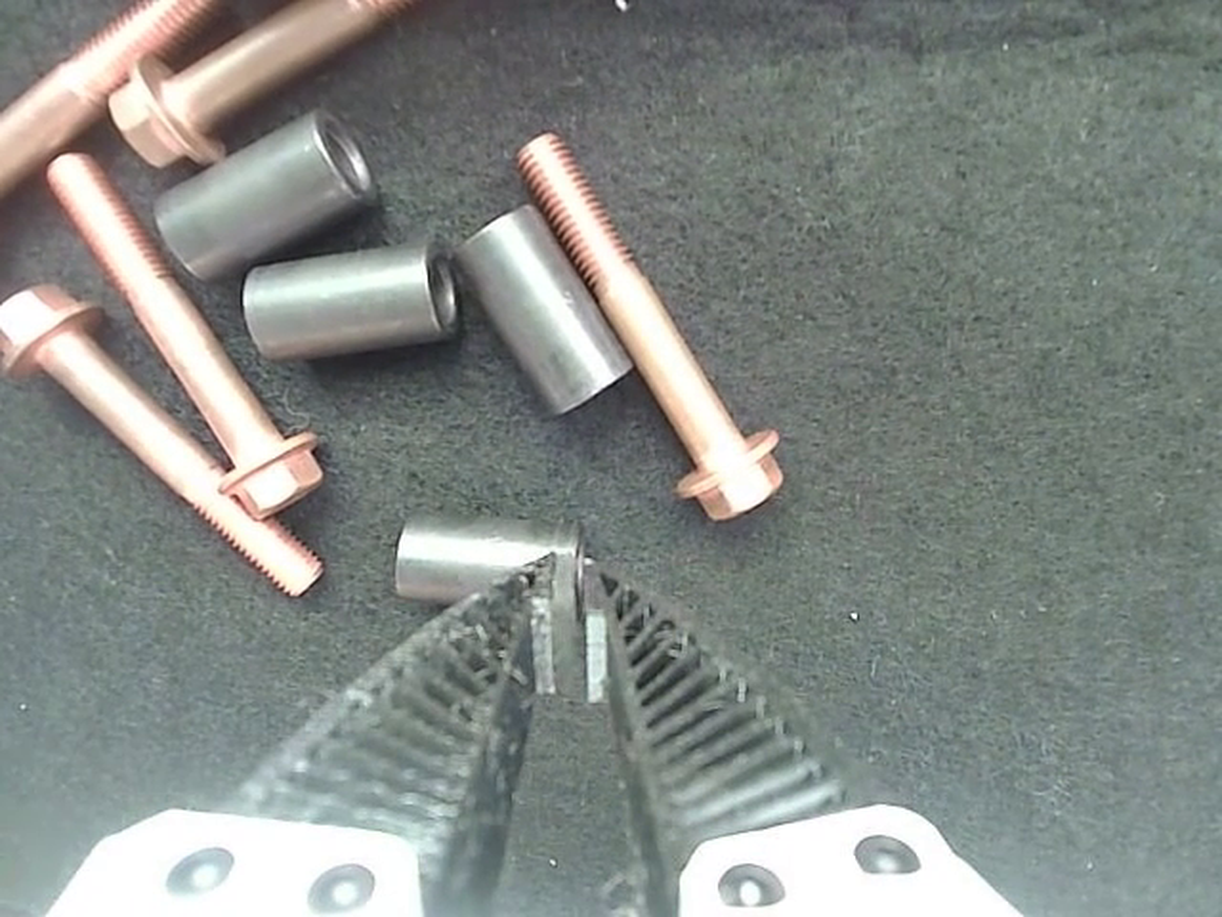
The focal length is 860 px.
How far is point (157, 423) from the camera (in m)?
0.173
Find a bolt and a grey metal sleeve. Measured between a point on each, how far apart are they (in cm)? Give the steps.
Bolt: pixel (736, 476), depth ≈ 15.5 cm
Grey metal sleeve: pixel (298, 180), depth ≈ 15.2 cm
Offset across the image ≈ 9.3 cm
Depth offset = 15.5 - 15.2 = 0.3 cm
Distance = √(offset across the image² + depth offset²) = √(9.3² + 0.3²) = 9.3 cm
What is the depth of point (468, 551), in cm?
16.6
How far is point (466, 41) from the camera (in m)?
0.160
